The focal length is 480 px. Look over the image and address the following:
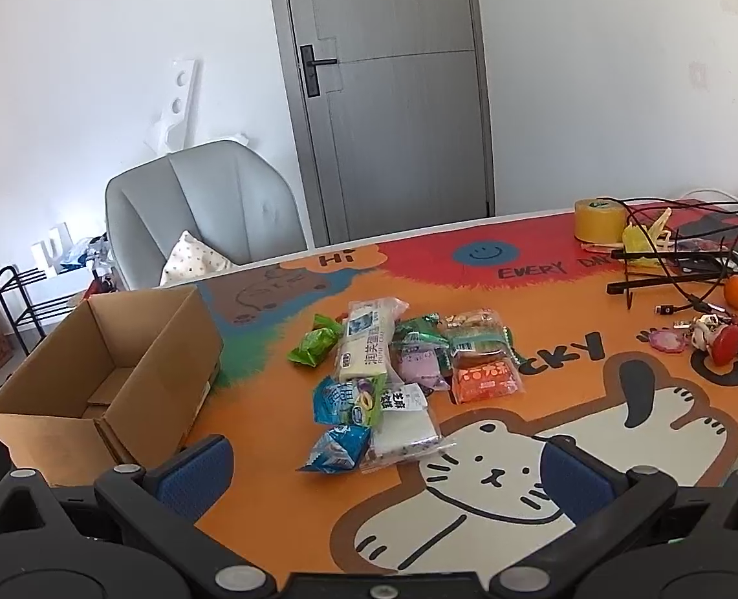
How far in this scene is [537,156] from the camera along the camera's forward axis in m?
1.68

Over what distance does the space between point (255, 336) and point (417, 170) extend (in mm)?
1769

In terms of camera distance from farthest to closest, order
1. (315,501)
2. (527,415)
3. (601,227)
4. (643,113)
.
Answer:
1. (643,113)
2. (601,227)
3. (527,415)
4. (315,501)

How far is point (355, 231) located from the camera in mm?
2262

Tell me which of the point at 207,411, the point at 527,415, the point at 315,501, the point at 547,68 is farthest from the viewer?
the point at 547,68

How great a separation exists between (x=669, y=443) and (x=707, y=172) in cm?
78.5

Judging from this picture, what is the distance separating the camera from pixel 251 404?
0.45 meters

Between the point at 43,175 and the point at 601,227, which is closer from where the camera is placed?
the point at 601,227

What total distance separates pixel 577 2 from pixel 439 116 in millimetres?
1002

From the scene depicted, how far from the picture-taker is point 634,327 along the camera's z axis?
0.46 m

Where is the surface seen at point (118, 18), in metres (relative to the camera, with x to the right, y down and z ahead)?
(-1.101, -1.243, 1.644)

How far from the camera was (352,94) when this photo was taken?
1975mm

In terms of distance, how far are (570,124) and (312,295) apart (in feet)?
3.84

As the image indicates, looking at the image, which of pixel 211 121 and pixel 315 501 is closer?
pixel 315 501

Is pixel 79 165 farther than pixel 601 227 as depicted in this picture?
Yes

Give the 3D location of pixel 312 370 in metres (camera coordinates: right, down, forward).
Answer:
(-0.057, 0.072, 0.485)

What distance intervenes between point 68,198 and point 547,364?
2.29m

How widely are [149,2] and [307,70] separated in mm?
793

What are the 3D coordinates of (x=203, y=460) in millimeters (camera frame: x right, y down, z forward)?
(-43, 41, 114)

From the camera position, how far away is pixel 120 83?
1.78 metres

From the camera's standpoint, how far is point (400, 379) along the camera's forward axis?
386 mm

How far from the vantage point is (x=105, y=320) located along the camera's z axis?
491 millimetres

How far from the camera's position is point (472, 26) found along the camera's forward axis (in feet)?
6.20
